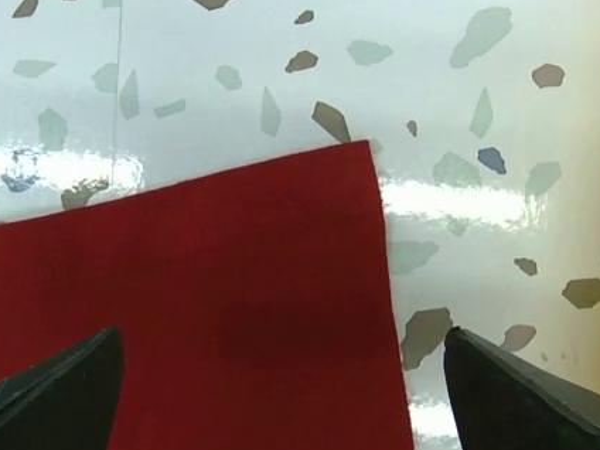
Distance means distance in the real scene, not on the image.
A straight line from the spot at pixel (446, 13) to the spot at pixel (84, 246) would be 14.3 cm long.
The spot at pixel (186, 214) sits 18.9 cm from the camera.
The camera is separated from the spot at pixel (256, 9) by 18.6 cm.
The spot at pixel (105, 29) sits 18.6 cm from the camera.
